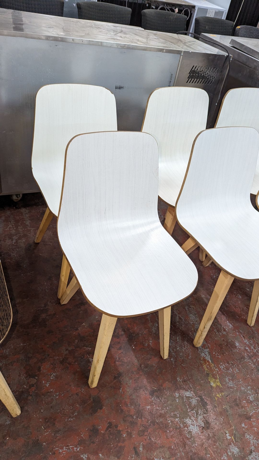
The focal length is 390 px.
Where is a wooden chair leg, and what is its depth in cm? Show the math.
Pixel: (214, 306)
Opposite edges: (196, 345), (227, 273)
Apparent span = sqrt((227 - 196)^2 + (345 - 273)^2) = 78 px
True span ≈ 27.9 cm
Distance from the camera = focal length * true span / apparent span = 390 * 27.9 / 78 = 139.5 cm
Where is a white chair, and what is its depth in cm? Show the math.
Pixel: (120, 234)
Opposite edges: (101, 133), (164, 358)
Apparent span = sqrt((164 - 101)^2 + (358 - 133)^2) = 234 px
True span ≈ 75.9 cm
Distance from the camera = focal length * true span / apparent span = 390 * 75.9 / 234 = 126.5 cm
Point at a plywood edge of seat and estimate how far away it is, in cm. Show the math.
Pixel: (133, 314)
Opposite edges: (79, 288), (189, 296)
Apparent span = sqrt((189 - 79)^2 + (296 - 288)^2) = 110 px
True span ≈ 30.9 cm
Distance from the camera = focal length * true span / apparent span = 390 * 30.9 / 110 = 109.6 cm
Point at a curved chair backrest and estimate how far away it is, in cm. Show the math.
Pixel: (62, 127)
Opposite edges: (38, 186), (87, 84)
Apparent span = sqrt((87 - 38)^2 + (186 - 84)^2) = 113 px
True span ≈ 44.4 cm
Distance from the camera = focal length * true span / apparent span = 390 * 44.4 / 113 = 153.2 cm
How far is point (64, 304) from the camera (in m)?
1.545
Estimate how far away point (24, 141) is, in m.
1.767
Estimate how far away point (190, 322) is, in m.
1.579
